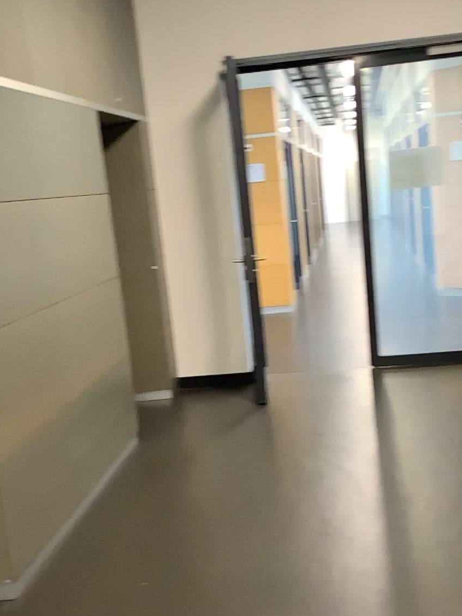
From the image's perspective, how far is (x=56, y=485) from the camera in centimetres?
420

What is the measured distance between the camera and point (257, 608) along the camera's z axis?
3202 millimetres

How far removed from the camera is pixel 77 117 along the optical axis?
4.97 meters

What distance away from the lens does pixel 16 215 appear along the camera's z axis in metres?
4.03

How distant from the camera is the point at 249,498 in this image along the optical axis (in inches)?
172

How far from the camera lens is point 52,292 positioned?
4421 mm

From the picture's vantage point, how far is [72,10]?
5.12m

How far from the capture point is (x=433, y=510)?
13.0 ft

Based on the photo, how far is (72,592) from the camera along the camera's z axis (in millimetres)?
3522
